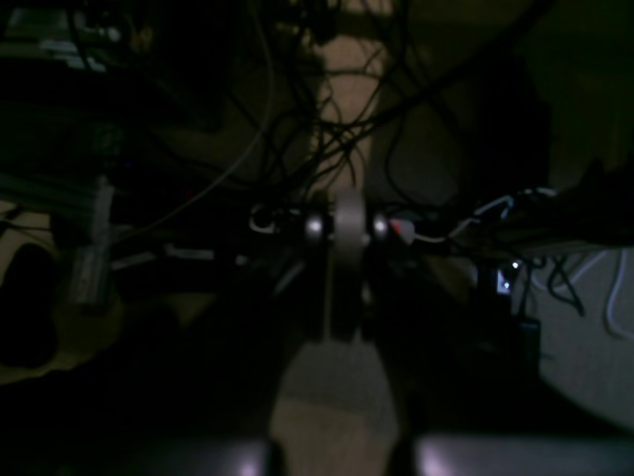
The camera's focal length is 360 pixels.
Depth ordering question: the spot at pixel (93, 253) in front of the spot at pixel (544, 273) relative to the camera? no
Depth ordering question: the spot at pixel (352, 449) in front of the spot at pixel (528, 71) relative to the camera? no
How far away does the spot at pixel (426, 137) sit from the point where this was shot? approximately 49 centimeters
